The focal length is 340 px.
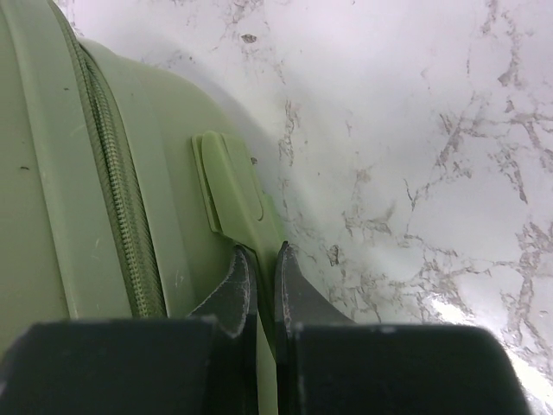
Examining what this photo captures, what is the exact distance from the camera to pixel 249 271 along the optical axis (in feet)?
0.370

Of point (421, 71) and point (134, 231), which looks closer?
point (134, 231)

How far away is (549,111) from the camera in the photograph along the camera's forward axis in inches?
5.46

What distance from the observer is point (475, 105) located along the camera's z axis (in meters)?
0.153

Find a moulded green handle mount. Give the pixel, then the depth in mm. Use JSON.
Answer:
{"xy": [226, 181], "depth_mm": 128}

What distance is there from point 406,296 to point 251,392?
0.448 ft

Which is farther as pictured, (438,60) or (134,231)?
(438,60)

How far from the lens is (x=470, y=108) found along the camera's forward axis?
154 millimetres

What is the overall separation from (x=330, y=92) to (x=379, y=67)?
3.0cm

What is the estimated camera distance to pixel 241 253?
0.430 ft

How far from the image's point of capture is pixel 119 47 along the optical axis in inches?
12.07

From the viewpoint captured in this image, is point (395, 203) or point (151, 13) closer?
point (395, 203)

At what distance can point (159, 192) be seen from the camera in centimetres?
11.0

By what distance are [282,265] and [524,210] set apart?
4.42 inches

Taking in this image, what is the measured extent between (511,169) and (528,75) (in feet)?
0.130

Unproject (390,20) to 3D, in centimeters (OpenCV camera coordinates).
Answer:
(5.9, -9.6, 17.1)

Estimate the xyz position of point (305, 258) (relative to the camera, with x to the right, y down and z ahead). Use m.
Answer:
(0.019, 0.032, 0.214)

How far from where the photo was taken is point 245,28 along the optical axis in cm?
22.3
